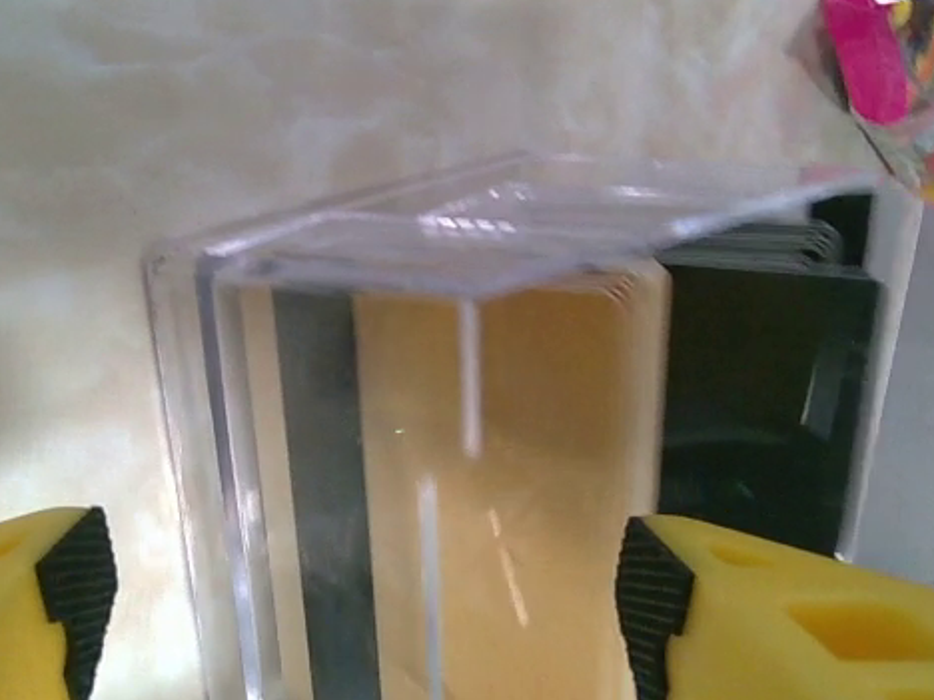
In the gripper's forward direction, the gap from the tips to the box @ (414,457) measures 22 mm.
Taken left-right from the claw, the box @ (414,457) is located 7 mm to the right.
